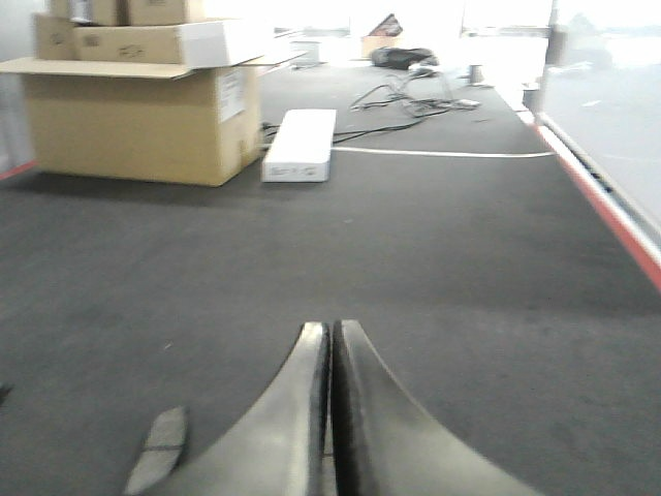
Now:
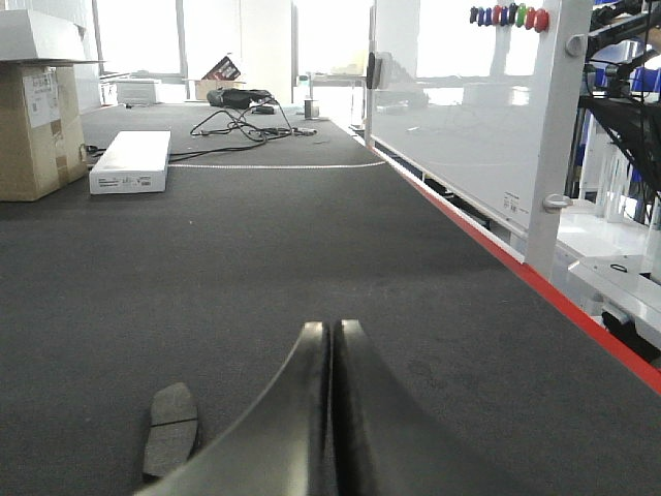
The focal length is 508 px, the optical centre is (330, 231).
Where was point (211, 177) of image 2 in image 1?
[369, 164]
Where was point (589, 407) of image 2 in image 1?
out of view
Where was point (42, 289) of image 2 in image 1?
[227, 286]
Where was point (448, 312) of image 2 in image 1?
[602, 367]
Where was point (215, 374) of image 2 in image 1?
hidden
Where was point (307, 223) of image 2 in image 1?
[460, 232]
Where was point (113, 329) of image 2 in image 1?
[281, 337]
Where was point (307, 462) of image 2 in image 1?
on the gripper
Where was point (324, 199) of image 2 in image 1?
[480, 201]
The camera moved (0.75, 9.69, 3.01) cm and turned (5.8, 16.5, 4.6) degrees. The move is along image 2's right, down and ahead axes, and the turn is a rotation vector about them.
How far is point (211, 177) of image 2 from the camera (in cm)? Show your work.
Match in image 1: (369, 164)
Lens distortion: small
Without the rotation = (369, 164) rotated by (-5.8, -16.5, -4.6) degrees = (218, 218)
Shift in y = 218 - 177 = 41 px
Pixels from centre = 218 - 231 = -13 px
Depth = (focal length * move down - pixels from centre * move ahead) / shift = (508 * 9.69 - (-13) * 3.01) / 41 = (4922.52 - (-39.13)) / 41 = 4961.65 / 41 = 121.0 cm
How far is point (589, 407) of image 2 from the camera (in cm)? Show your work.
Match in image 1: out of view, so can't triangulate
Depth: about 41.5 cm
